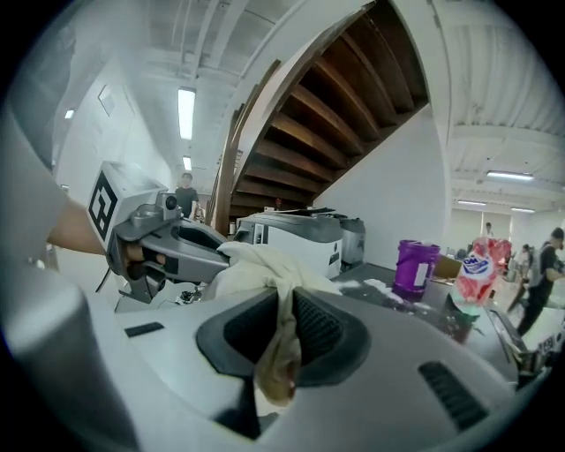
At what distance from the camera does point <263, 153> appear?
Roughly 112.1 cm from the viewpoint.
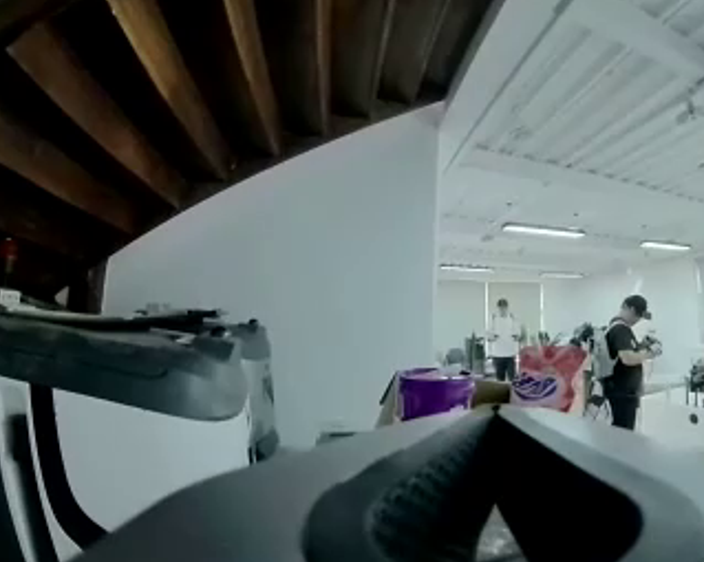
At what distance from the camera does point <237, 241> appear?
Roughly 174.5 cm from the viewpoint.
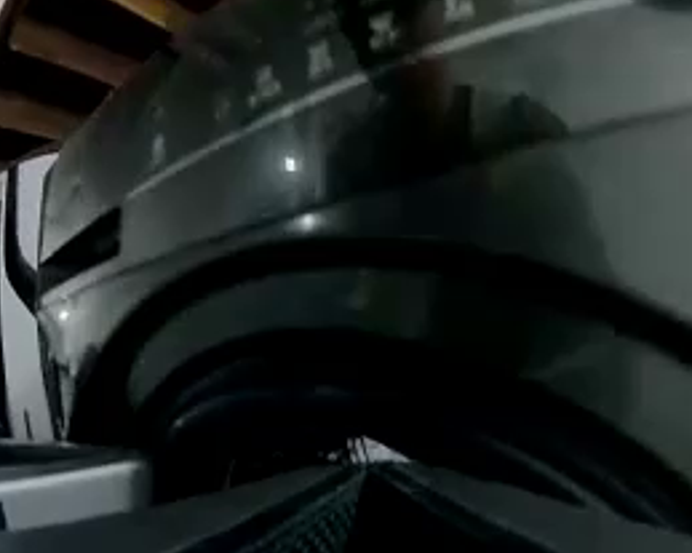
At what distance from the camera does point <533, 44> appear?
Roughly 12.1 cm from the viewpoint.
